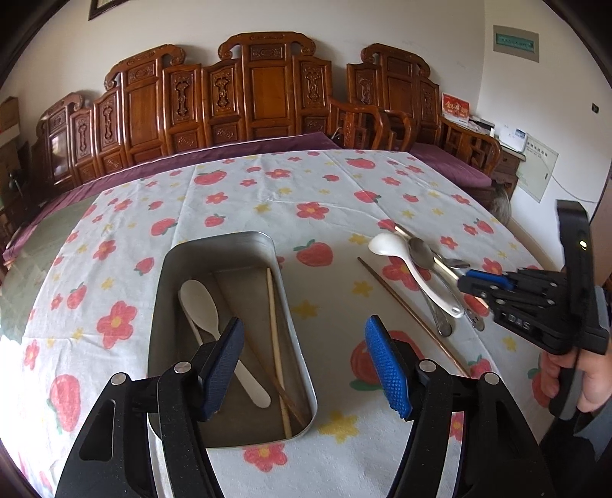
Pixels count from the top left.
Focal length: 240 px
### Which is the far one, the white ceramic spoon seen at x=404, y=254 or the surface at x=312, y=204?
The surface at x=312, y=204 is further away.

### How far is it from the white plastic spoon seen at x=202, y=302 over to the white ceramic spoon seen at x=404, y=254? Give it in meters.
It comes to 0.246m.

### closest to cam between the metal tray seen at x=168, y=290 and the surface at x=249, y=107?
I'd say the metal tray seen at x=168, y=290.

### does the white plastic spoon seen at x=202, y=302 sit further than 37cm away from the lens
no

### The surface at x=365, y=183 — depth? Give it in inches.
I'd say 18.8in.

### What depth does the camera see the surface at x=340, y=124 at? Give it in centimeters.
Estimated at 102.5cm.

